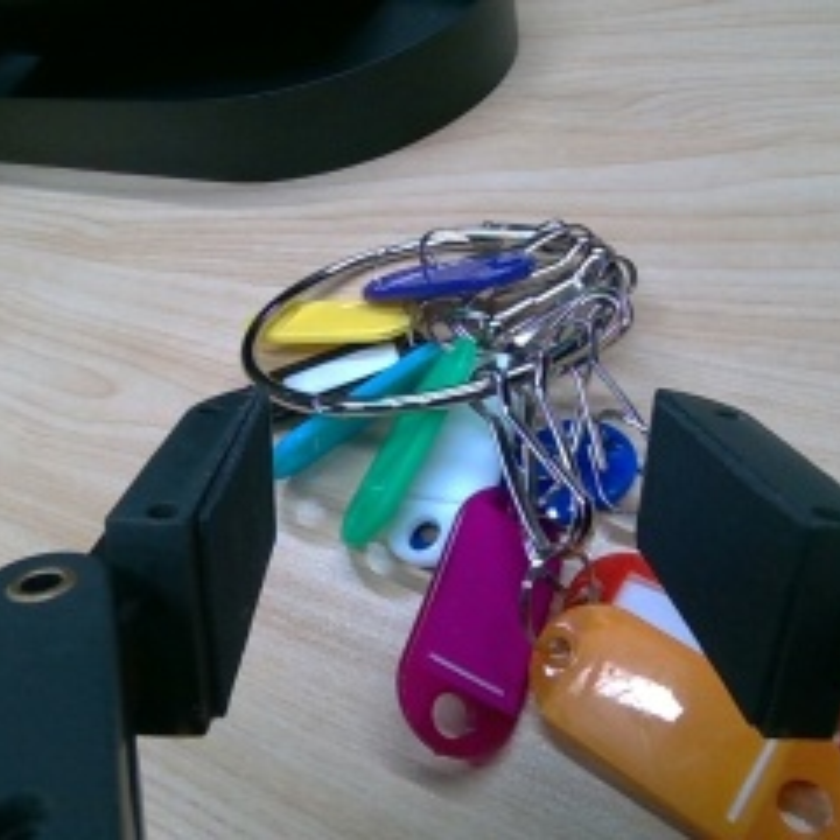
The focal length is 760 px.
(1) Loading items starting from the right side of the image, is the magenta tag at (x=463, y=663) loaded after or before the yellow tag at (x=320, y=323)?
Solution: before
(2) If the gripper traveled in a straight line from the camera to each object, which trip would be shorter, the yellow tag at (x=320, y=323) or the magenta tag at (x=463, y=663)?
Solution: the magenta tag
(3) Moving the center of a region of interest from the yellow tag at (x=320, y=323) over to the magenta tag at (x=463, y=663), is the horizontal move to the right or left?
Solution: right
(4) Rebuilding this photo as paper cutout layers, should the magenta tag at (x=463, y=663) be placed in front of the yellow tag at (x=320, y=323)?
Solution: yes
